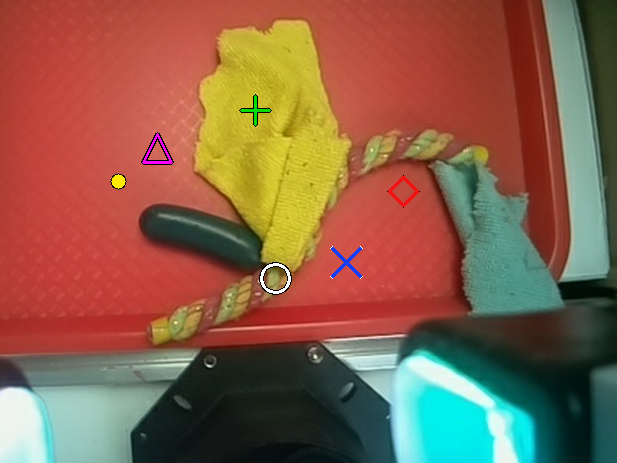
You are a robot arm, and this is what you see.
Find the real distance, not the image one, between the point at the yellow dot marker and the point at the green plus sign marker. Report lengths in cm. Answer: 8.4
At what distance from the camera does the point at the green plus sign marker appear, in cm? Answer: 25.2
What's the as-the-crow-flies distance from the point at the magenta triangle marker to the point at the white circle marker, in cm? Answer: 9.5
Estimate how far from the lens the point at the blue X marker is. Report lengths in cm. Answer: 26.4
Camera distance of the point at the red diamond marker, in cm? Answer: 27.2
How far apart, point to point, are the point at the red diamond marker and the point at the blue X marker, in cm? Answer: 5.0
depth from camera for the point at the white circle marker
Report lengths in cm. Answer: 24.7
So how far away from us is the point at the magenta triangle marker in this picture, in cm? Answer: 25.1
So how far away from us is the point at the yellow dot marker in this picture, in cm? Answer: 24.6
